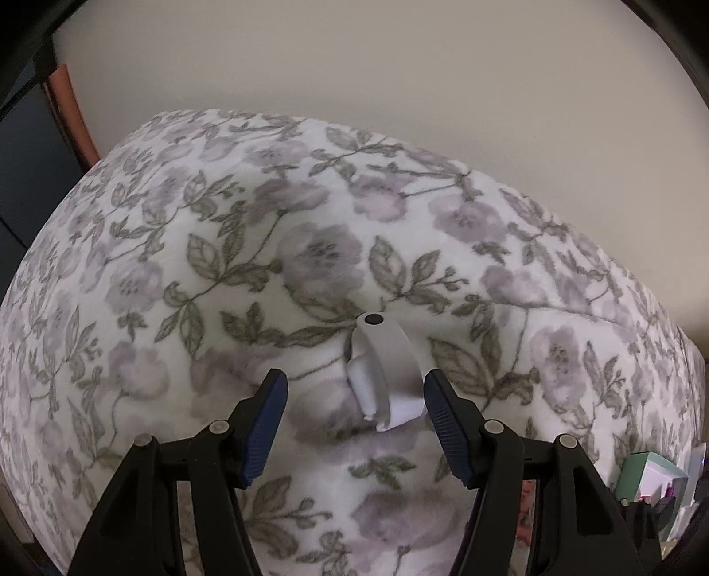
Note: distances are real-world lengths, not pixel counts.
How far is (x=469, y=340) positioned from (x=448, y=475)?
9.1cm

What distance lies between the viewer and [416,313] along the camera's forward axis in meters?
0.18

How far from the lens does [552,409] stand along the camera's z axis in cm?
15.2

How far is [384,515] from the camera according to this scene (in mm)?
124

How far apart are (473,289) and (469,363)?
57mm

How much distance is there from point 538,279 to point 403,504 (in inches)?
8.13

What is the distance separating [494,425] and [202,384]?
16.4 cm

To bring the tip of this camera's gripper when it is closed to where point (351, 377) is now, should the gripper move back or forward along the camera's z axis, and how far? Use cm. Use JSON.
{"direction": "forward", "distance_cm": 2.6}

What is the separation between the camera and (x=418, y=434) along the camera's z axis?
0.15 metres

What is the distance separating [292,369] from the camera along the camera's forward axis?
0.16 meters

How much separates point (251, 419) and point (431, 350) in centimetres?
12.3

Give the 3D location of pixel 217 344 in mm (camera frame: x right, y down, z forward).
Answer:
(-90, 27, 164)

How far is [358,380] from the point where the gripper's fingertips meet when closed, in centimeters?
2.2

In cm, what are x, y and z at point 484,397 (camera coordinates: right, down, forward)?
(8.6, 6.1, 15.7)

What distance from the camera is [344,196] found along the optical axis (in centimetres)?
22.5

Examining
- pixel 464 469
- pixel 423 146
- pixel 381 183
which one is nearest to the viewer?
pixel 464 469

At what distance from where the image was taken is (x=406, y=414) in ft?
0.41

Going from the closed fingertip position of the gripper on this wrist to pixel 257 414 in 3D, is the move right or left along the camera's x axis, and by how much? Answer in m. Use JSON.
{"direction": "left", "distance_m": 0.032}

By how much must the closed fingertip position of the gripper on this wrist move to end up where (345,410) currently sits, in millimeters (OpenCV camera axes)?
(-4, 27, 21)

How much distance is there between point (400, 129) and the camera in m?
0.28

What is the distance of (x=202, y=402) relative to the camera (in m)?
0.15

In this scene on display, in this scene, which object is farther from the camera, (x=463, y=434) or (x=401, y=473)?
(x=401, y=473)

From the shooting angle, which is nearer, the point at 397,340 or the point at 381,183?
the point at 397,340

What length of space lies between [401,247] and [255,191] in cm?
14.2

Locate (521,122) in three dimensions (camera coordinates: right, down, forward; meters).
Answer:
(0.179, -0.193, 0.200)

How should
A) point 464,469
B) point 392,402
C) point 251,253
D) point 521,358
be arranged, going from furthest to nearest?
point 251,253
point 521,358
point 392,402
point 464,469
